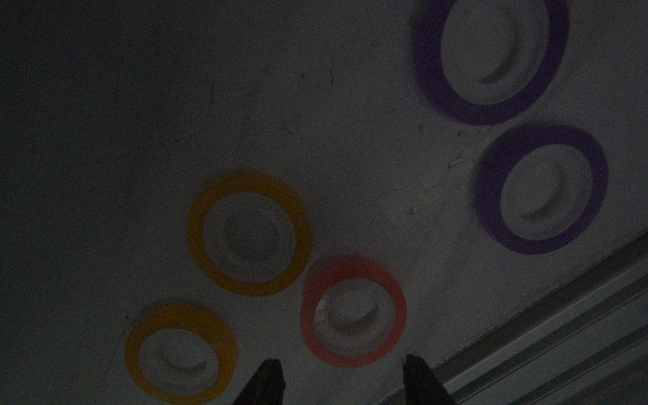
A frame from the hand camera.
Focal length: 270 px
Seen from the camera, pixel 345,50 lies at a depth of 0.10 m.
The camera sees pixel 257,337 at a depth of 0.14 m.
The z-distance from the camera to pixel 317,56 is 0.10 m.
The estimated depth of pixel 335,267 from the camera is 0.13 m.
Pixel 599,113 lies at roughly 0.11 m from the camera.
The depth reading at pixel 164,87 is 0.11 m.
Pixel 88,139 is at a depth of 0.11 m.
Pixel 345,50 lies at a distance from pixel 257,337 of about 0.13 m.
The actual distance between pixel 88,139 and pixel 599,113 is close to 0.21 m.
